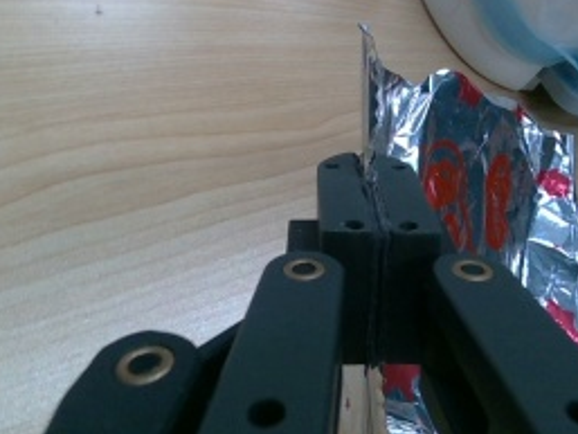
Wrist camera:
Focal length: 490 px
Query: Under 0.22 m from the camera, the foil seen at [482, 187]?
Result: yes
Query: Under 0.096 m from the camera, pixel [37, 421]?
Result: no
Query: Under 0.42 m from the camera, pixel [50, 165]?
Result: yes
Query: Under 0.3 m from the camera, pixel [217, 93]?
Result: yes
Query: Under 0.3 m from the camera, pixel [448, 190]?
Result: yes
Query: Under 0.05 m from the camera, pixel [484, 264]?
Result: no
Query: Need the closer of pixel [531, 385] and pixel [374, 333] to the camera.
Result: pixel [531, 385]
